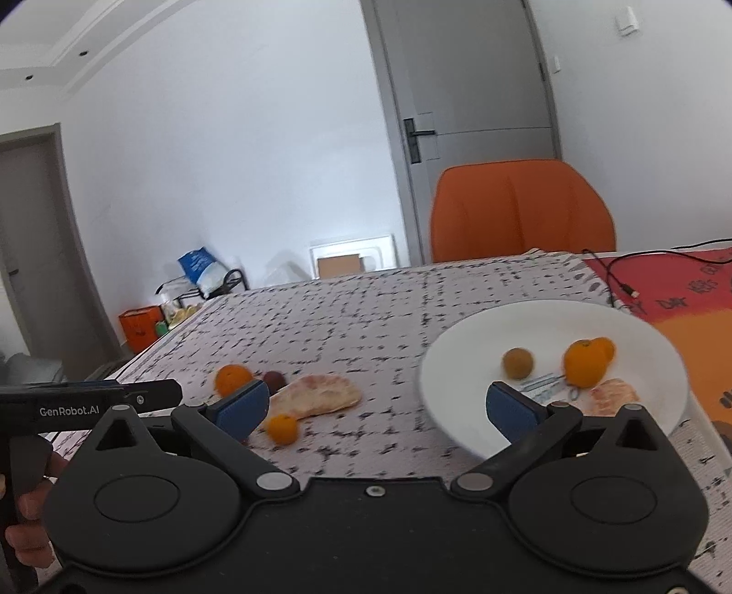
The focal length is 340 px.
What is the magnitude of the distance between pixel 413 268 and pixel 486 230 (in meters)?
0.288

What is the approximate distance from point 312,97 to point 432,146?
2.211 feet

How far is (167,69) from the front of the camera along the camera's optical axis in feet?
4.878

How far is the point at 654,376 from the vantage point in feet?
0.610

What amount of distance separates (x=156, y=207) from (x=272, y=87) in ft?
3.660

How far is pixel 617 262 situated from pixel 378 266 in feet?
4.723

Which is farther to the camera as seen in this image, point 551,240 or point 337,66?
point 337,66

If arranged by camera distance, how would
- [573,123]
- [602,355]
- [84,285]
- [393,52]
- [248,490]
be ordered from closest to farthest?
[248,490]
[602,355]
[573,123]
[393,52]
[84,285]

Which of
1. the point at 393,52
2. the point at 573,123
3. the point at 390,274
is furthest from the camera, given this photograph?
the point at 393,52

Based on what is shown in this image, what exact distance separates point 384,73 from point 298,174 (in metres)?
0.702

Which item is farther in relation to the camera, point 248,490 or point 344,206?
point 344,206

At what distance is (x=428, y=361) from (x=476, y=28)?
5.950 feet

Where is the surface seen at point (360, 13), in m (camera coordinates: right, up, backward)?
(-0.081, 1.499, -1.294)

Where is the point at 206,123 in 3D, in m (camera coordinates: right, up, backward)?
(-1.004, 1.059, -1.634)

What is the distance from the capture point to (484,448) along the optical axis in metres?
0.181

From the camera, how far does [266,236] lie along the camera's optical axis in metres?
1.884

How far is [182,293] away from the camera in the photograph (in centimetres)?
192.0

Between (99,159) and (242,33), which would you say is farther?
(99,159)

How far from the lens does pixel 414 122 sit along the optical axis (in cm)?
151.9

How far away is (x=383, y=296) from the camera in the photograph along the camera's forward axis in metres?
0.482

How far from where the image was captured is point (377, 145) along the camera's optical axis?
63.01 inches

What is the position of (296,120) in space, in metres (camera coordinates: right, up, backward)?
(-0.424, 0.964, -1.592)

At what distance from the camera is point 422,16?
1.269 meters
